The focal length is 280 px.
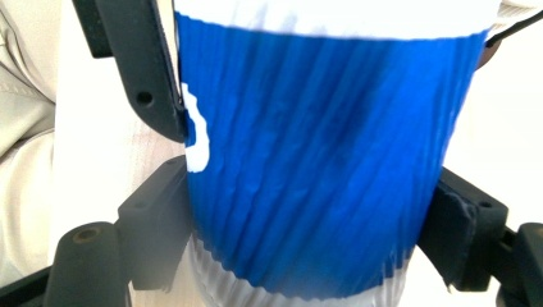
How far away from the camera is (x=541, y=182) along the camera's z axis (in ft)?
0.678

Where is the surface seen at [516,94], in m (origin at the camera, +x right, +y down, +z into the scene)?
(0.185, -0.045, 0.208)

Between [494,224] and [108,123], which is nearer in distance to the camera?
[494,224]

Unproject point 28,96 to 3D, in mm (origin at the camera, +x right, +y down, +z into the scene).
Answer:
(-228, -53, 260)

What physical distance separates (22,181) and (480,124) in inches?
15.05

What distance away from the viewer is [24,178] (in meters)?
0.247

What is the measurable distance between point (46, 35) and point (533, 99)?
411 mm

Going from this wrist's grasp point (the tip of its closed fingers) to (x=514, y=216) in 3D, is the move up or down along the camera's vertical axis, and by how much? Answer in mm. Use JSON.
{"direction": "down", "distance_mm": 41}

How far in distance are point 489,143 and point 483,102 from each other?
0.101 ft

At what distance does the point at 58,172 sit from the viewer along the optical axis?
18.0 centimetres

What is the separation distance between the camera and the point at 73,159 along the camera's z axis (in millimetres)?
181

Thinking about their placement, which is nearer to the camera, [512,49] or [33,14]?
[512,49]

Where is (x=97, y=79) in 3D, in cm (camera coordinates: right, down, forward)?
(-11.6, -4.9, 18.5)

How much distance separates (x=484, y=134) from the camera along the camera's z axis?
0.672ft

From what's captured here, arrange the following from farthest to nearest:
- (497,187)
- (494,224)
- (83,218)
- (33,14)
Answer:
1. (33,14)
2. (497,187)
3. (83,218)
4. (494,224)

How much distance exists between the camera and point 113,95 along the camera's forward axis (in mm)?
185

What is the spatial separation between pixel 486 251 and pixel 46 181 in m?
0.310

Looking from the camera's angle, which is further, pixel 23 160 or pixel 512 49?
pixel 23 160

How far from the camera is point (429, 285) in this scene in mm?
197

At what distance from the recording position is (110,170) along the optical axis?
0.599 ft

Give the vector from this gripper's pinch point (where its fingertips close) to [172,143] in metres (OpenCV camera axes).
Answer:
(-0.075, -0.013, 0.073)

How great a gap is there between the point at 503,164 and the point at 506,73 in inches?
2.71

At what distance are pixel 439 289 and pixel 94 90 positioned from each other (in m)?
0.277

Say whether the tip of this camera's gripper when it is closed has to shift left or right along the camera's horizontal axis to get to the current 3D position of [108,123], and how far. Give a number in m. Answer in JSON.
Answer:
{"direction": "left", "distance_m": 0.117}

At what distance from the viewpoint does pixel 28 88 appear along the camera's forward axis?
260 millimetres

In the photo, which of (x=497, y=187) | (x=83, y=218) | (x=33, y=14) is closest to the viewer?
(x=83, y=218)

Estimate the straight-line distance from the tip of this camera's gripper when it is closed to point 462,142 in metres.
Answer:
0.161
